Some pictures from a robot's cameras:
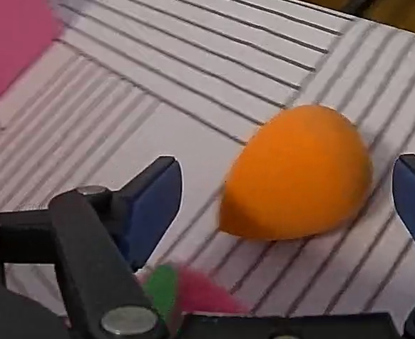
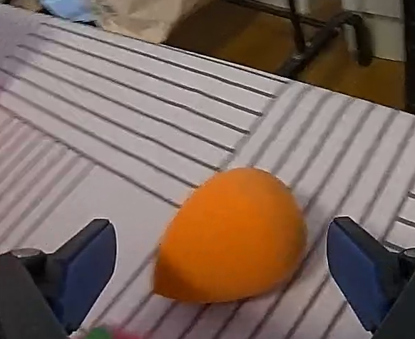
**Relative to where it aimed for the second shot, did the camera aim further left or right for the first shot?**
Left

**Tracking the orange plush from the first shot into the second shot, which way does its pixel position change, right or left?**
Left

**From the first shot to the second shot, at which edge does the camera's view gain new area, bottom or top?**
Top

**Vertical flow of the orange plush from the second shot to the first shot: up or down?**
Up

